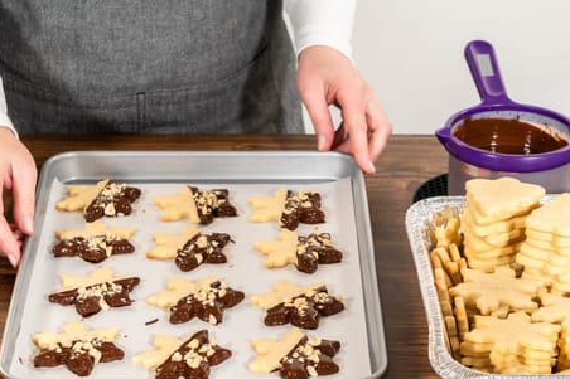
the purple saucepan seen at [510, 111] z-depth (metres) ... 1.54
the cookie with nuts seen at [183, 356] depth estimate (metres) ... 1.36
the cookie with nuts seen at [183, 356] longest dimension (metres) ... 0.08
depth reading for the metal baking sheet seen at [233, 272] (metres) ... 1.50
